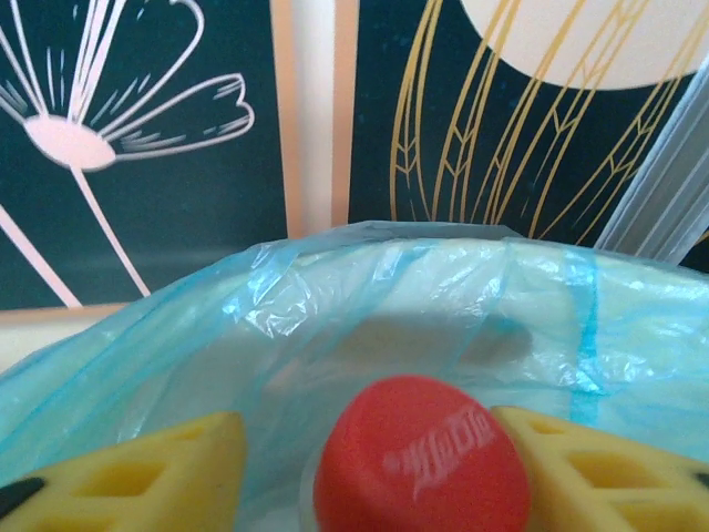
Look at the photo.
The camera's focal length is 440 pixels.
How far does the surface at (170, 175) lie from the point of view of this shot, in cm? about 26.3 cm
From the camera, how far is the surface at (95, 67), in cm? about 21.5 cm
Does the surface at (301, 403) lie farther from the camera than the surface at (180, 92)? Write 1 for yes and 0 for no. 0
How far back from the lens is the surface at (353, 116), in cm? about 25.4 cm
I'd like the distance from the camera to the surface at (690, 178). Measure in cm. about 28.8 cm
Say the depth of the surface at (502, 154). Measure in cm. about 28.6 cm
